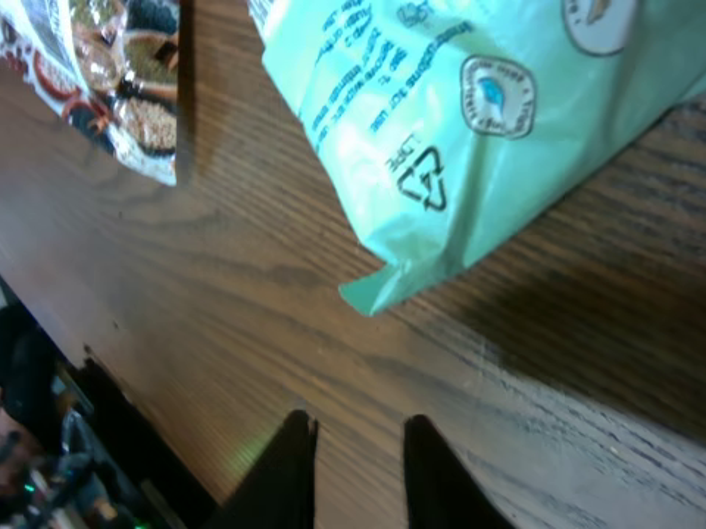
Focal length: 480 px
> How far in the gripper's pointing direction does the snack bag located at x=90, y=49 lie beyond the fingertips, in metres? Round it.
0.07m
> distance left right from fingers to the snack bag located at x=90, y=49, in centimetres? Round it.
left 8cm
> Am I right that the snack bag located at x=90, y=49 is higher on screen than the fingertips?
yes
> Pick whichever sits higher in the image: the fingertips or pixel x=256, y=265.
pixel x=256, y=265
